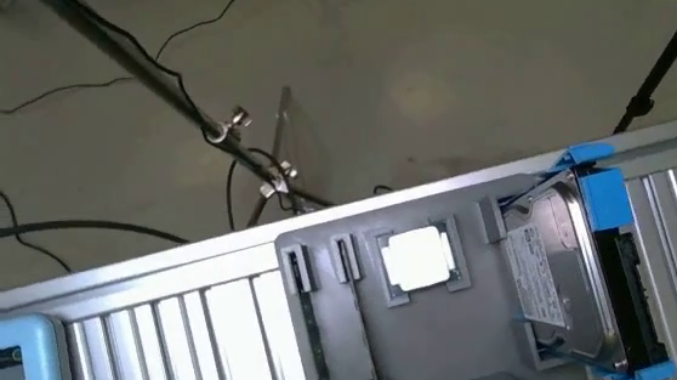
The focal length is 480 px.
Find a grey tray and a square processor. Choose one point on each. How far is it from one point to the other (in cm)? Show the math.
Grey tray: pixel (473, 353), depth: about 36.0 cm
Square processor: pixel (421, 259), depth: about 35.2 cm
Gap in the image plane: about 8.2 cm
Depth gap = 36.0 - 35.2 = 0.8 cm
Distance = sqrt(gap in the image plane^2 + depth gap^2) = sqrt(8.2^2 + 0.8^2) = 8.2 cm
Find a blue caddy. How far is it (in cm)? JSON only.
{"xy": [582, 272], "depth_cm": 22.8}
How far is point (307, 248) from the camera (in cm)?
36.6
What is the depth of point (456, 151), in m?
1.255
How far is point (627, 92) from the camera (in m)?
1.271
